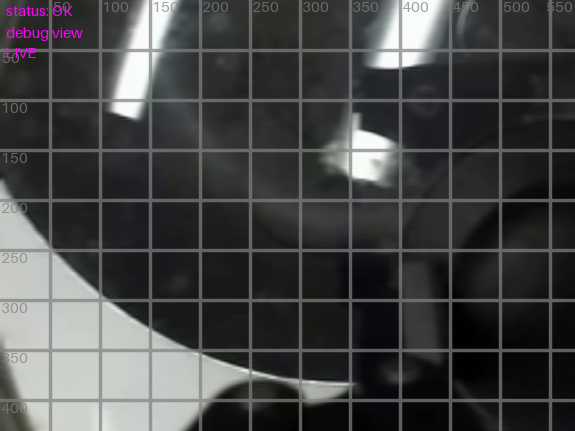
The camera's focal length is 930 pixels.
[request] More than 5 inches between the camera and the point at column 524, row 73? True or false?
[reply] true
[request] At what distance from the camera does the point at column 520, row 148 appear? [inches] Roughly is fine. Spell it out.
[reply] six inches
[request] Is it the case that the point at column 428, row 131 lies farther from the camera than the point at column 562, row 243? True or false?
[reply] true
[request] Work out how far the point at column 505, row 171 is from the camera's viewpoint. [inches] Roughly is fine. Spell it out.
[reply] six inches
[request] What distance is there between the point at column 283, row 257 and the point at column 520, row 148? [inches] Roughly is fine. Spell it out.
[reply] three inches
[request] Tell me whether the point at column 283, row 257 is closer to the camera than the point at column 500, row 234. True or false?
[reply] false
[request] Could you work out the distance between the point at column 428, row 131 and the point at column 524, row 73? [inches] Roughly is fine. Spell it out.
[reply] one inch
